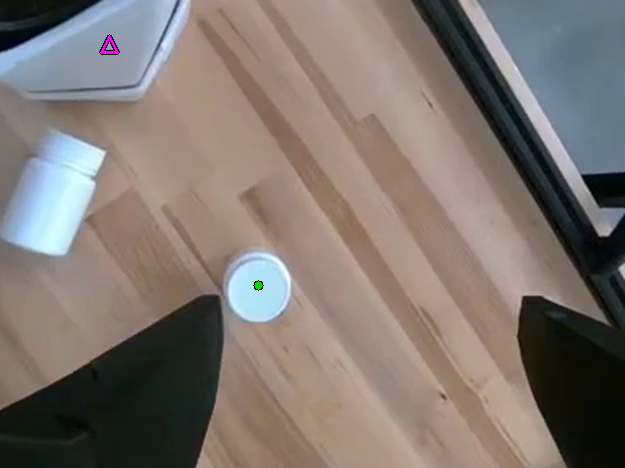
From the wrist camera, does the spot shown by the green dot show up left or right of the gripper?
left
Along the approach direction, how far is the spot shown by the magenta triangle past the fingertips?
174mm
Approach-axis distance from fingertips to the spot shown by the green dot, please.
170mm
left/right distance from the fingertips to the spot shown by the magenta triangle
left: 118mm
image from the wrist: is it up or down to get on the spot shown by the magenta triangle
up
